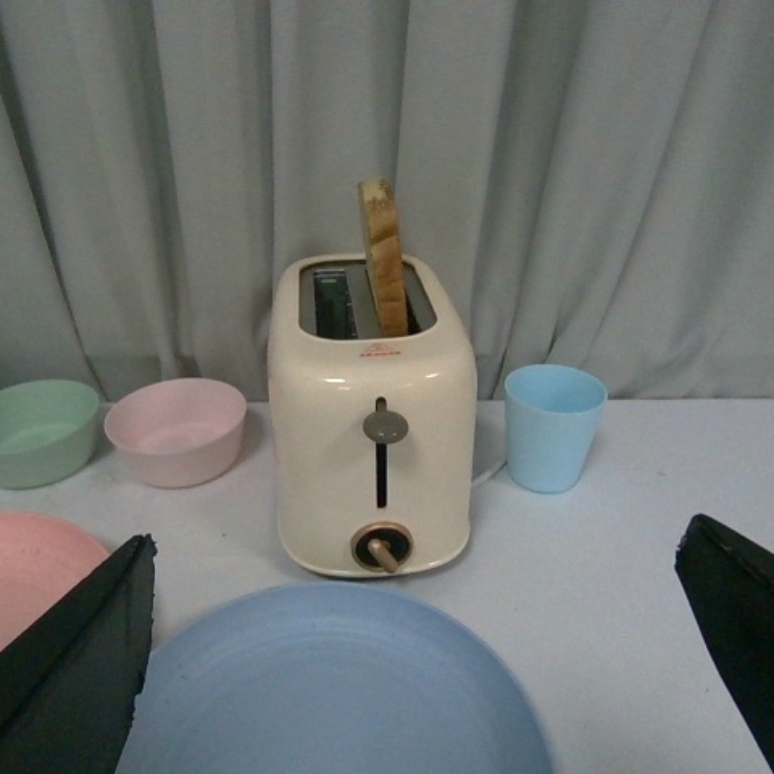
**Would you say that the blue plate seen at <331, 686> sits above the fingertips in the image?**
No.

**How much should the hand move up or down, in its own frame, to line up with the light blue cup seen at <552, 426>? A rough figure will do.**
The gripper should go 18 cm down.

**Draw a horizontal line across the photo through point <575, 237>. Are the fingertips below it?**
Yes.

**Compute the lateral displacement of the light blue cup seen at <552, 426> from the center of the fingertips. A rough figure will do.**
It comes to 15 cm to the right.

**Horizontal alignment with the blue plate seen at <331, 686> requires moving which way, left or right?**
Should be left.

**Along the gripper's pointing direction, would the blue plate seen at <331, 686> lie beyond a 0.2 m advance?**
no

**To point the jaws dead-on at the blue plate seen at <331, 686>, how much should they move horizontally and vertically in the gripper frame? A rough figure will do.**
Shift 1 cm to the left and 25 cm down.

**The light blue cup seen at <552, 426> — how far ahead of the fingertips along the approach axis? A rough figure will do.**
Around 32 cm forward.

